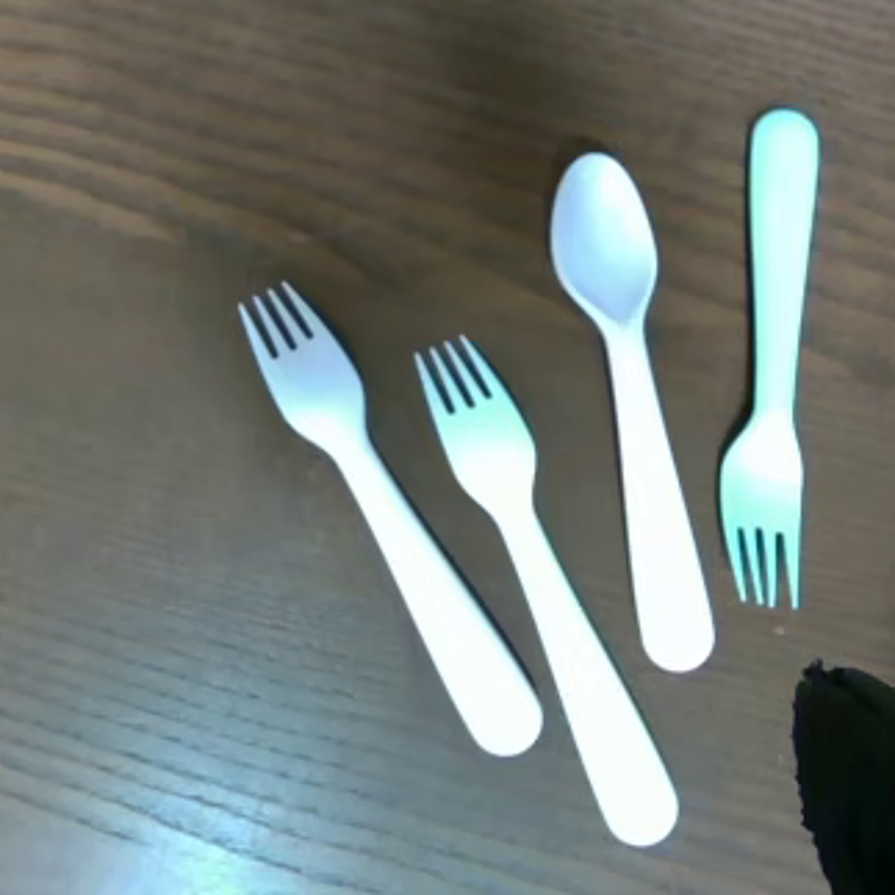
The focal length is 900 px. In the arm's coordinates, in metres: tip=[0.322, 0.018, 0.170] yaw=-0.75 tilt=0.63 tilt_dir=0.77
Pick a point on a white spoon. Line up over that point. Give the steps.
White spoon: at (608, 256)
Spot straight below the gripper: (335, 610)
Gap right in the image ≈ 0.085 m
Gap up in the image ≈ 0.111 m
Image right, in the arm's axes = (cos(yaw), sin(yaw)) = (cos(-0.75), sin(-0.75)) = (0.732, -0.682)
Image up, in the arm's axes = (-sin(yaw), cos(yaw)) = (0.682, 0.732)
Move = gap right × image right + gap up × image up = 0.085 × (0.732, -0.682) + 0.111 × (0.682, 0.732) = (0.138, 0.023) m
Target = tip + move = (0.322, 0.018) + (0.138, 0.023) = (0.460, 0.041) m
Length of the move = √(0.138² + 0.023²) = 0.140 m
Lined up to begin with (within 0.02 m)? 0.140 ≥ 0.02, so no
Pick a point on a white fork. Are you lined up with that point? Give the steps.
White fork: at (760, 466)
Spot straight below the gripper: (335, 610)
Gap right in the image ≈ 0.131 m
Gap up in the image ≈ 0.044 m
Image right, in the arm's axes = (cos(yaw), sin(yaw)) = (cos(-0.75), sin(-0.75)) = (0.732, -0.682)
Image up, in the arm's axes = (-sin(yaw), cos(yaw)) = (0.682, 0.732)
Move = gap right × image right + gap up × image up = 0.131 × (0.732, -0.682) + 0.044 × (0.682, 0.732) = (0.126, -0.057) m
Target = tip + move = (0.322, 0.018) + (0.126, -0.057) = (0.448, -0.039) m
Length of the move = √(0.126² + (-0.057)²) = 0.138 m
Lined up (within 0.02 m)? 0.138 ≥ 0.02, so no
